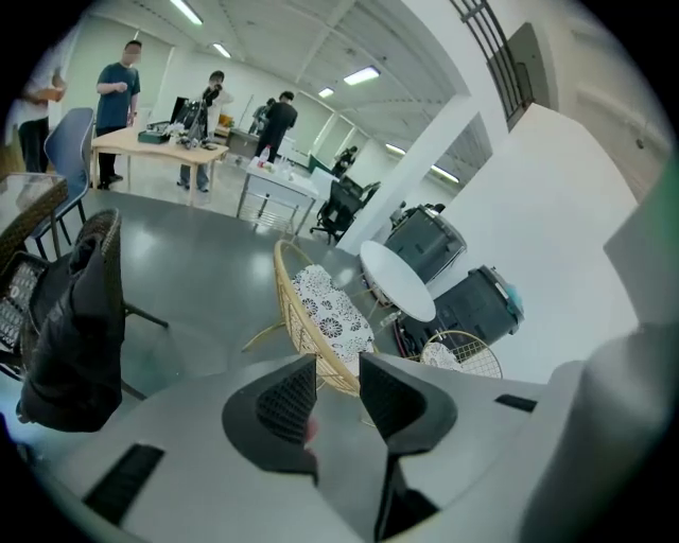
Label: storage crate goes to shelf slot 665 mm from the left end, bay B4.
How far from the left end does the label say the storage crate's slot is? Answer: The label says the slot is 665 mm from the left end.
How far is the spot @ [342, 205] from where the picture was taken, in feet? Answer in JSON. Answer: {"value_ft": 6.9}
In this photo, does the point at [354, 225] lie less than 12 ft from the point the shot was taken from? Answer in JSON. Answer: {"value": true}
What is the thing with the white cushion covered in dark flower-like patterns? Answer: It is a round-backed wicker-style chair.
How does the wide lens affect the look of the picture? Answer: Fisheye distortion with dark corners
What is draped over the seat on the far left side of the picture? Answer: It is a black garment that looks like a jacket.
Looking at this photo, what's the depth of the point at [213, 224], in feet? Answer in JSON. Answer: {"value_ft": 3.8}
